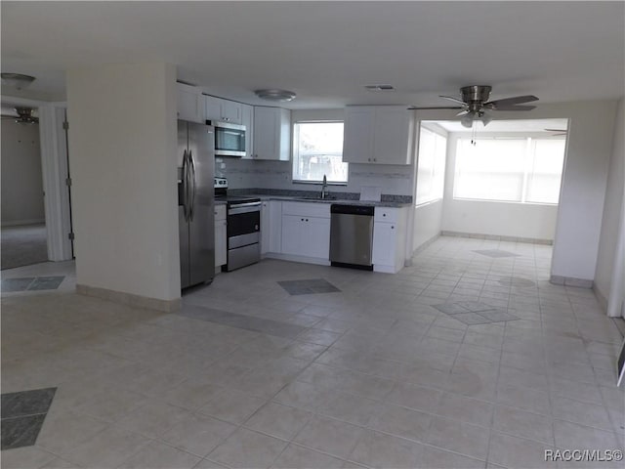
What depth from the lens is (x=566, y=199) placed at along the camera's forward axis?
540 cm

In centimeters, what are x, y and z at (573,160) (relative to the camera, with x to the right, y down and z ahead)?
(325, -92, 533)

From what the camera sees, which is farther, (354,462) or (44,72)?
(44,72)

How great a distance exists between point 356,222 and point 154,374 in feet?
12.0

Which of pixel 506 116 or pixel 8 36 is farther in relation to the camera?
pixel 506 116

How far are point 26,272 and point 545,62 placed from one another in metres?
6.11

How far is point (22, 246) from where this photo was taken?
6922 millimetres

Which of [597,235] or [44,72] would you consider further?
[597,235]

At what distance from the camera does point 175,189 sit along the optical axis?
4035mm

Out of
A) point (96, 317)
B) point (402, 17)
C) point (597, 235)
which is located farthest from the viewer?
point (597, 235)

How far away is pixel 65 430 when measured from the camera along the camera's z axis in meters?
2.26

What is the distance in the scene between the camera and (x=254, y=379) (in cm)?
284

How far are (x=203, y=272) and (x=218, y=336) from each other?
56.7 inches

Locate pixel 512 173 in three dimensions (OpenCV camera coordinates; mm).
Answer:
(4069, -1243, 8719)

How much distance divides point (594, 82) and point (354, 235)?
3150mm

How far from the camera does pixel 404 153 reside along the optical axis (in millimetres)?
5910

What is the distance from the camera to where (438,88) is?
4594 millimetres

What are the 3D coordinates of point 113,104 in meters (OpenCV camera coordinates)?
(-1.89, -1.24, 4.06)

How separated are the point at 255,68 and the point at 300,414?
9.69ft

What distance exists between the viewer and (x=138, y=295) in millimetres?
4227

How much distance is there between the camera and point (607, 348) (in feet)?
11.6

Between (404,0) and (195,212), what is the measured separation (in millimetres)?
3054

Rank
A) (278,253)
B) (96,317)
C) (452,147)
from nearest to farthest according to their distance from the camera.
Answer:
1. (96,317)
2. (278,253)
3. (452,147)
